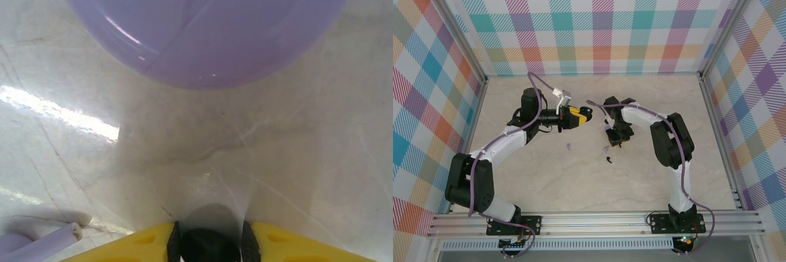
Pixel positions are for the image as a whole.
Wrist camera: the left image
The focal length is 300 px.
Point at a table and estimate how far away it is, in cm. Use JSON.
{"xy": [332, 154], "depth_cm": 7.7}
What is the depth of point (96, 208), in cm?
8.9
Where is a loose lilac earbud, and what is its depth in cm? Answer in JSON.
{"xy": [20, 255], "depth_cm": 8.4}
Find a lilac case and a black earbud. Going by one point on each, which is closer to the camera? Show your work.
Lilac case: at (203, 9), depth ≈ 6.3 cm
Black earbud: at (205, 255), depth ≈ 8.6 cm
Comparison: 6.3 < 8.6
Answer: lilac case
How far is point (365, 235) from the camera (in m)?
0.090
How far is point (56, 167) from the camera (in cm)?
8.3
